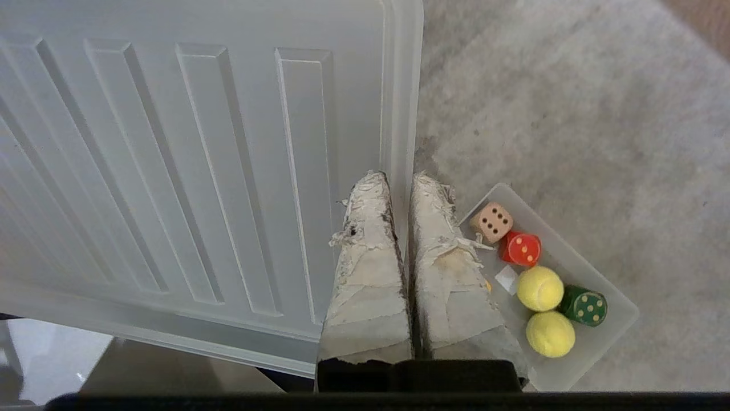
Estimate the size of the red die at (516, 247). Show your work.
True size ≈ 5.6 cm
Endpoints: (500, 244), (540, 252)
Apparent size = √((540 − 500)² + (252 − 244)²) = 41 px
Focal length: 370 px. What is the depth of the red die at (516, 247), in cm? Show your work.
Distance = focal length × true size ÷ apparent size = 370 × 5.6 ÷ 41 = 50.5 cm
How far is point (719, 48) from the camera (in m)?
0.585
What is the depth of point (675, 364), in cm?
54.2
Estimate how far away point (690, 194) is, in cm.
56.4
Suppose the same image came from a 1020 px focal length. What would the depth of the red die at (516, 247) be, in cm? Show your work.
Distance = focal length × true size ÷ apparent size = 1020 × 5.6 ÷ 41 = 139.3 cm
